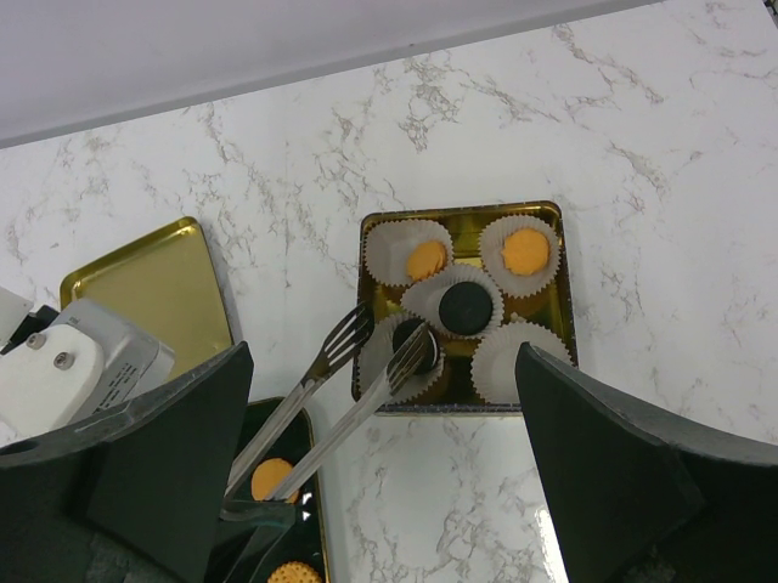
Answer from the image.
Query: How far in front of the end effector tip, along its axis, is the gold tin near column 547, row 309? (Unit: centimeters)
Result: 16.1
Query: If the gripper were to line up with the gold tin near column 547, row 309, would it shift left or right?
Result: right
